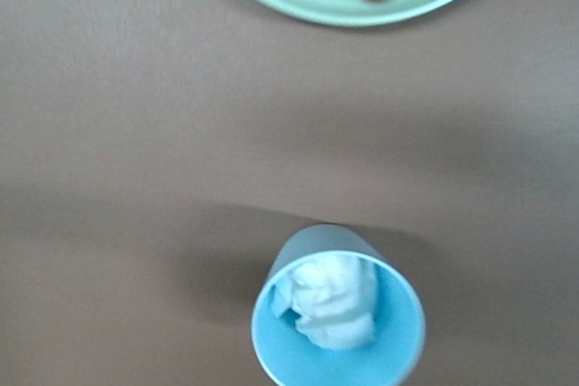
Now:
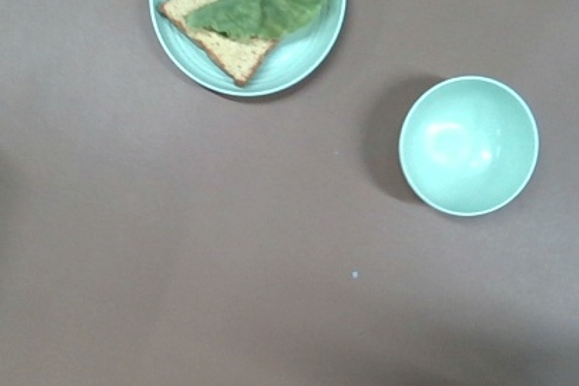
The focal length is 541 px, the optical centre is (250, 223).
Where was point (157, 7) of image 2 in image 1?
out of view
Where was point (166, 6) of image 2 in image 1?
out of view
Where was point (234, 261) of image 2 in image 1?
hidden
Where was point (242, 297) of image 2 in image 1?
[433, 381]
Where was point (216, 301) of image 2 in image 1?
out of view
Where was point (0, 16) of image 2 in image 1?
out of view
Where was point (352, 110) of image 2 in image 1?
out of view
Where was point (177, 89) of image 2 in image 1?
[247, 37]
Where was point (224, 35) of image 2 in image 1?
out of view
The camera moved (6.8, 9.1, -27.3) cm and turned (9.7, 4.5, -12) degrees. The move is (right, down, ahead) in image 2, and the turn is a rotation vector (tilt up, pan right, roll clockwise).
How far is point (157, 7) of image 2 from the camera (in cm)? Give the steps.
In image 1: out of view, so can't triangulate
Depth by eye ~ 54.7 cm
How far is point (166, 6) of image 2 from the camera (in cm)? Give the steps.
In image 1: out of view, so can't triangulate
Depth by eye ~ 54.2 cm
